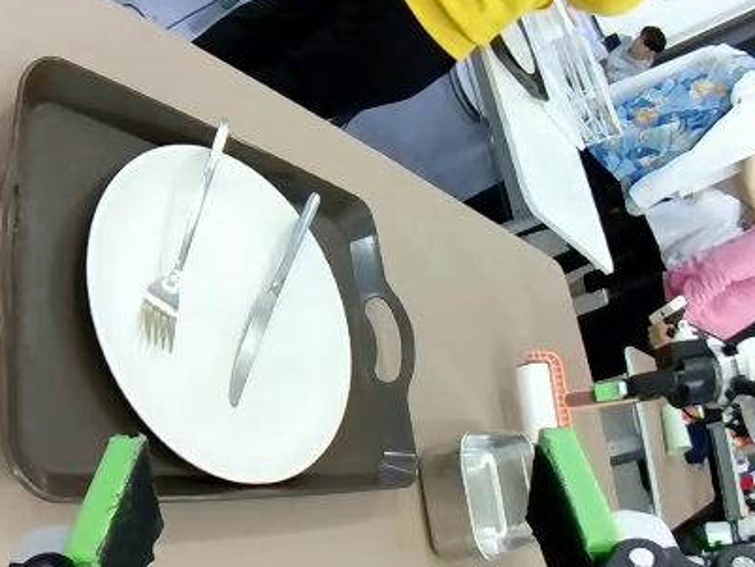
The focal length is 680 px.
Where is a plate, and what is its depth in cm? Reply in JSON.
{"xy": [266, 439], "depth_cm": 47.6}
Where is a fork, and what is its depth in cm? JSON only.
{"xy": [160, 298], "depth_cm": 45.1}
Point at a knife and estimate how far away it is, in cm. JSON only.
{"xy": [262, 311], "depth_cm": 52.3}
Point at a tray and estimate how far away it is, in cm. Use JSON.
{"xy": [81, 127], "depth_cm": 45.6}
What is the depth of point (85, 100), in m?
0.45
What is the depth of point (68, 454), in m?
0.37
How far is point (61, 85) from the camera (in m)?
0.43
